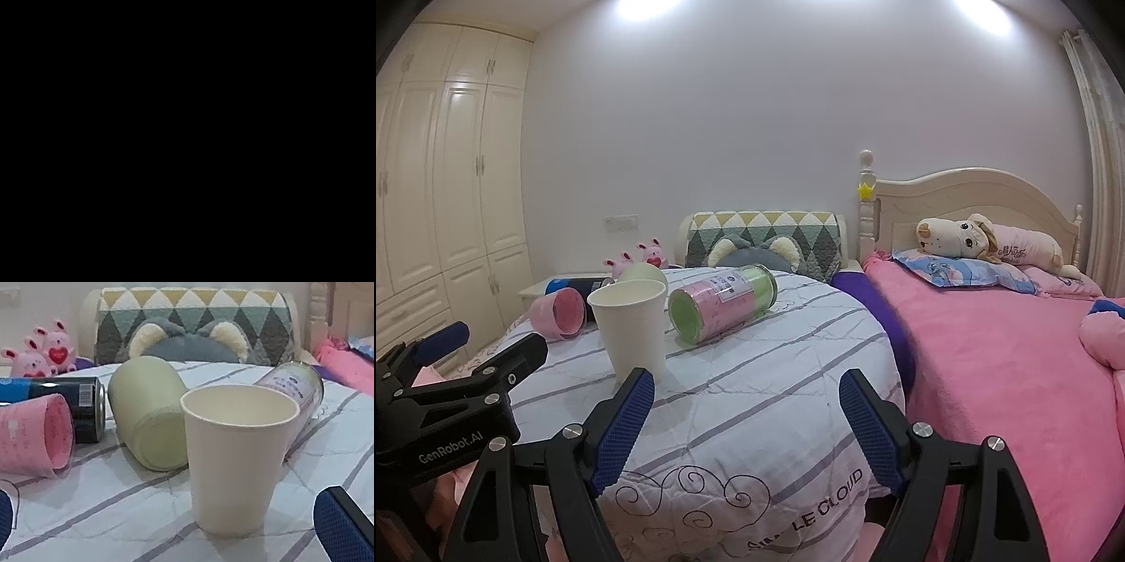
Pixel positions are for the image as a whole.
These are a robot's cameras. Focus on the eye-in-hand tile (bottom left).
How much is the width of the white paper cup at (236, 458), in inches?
It measures about 2.3 inches.
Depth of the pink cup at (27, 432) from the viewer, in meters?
The pink cup at (27, 432) sits about 0.262 meters away.
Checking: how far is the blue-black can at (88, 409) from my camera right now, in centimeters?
Somewhere near 32.7 centimeters.
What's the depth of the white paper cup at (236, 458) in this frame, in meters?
It's 0.197 meters away.
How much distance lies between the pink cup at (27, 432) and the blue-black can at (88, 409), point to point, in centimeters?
About 7.5 centimeters, straight-line.
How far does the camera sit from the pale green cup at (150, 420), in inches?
That's 11.3 inches.
